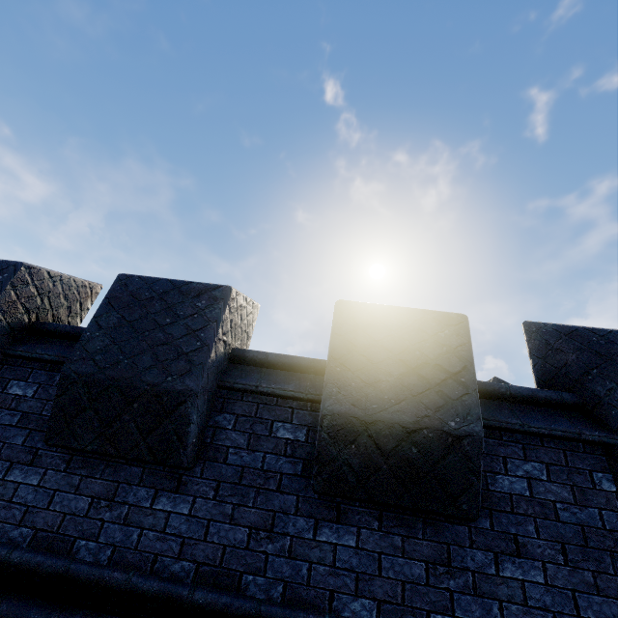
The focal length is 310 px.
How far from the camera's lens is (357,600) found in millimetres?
2428

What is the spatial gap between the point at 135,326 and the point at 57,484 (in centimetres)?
159

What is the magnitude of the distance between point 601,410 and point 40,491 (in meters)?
5.43

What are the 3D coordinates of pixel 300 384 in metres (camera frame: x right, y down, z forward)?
(-0.09, 0.80, 3.28)

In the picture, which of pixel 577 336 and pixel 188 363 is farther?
pixel 577 336

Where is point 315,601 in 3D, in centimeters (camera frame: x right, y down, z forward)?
(5, 230, 243)

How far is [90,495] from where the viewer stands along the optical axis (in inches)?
112

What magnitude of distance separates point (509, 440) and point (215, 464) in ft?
9.29

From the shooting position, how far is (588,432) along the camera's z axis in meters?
2.93

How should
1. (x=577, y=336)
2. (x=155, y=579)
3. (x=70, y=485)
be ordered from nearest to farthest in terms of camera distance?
(x=155, y=579) → (x=70, y=485) → (x=577, y=336)

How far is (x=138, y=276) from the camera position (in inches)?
137

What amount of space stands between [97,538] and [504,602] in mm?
3376

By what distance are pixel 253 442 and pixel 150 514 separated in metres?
1.05

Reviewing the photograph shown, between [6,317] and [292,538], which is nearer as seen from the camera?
[292,538]

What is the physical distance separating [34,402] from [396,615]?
3.96m

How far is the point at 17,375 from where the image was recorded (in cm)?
346

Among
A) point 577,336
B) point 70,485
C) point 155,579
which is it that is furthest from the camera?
point 577,336

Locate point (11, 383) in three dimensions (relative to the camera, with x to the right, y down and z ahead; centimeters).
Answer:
(-328, 82, 340)

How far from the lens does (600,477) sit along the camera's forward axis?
2.81m

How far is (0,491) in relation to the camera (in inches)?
113

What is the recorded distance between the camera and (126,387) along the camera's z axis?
285cm

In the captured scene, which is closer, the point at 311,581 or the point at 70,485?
the point at 311,581

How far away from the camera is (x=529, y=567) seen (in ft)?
8.21
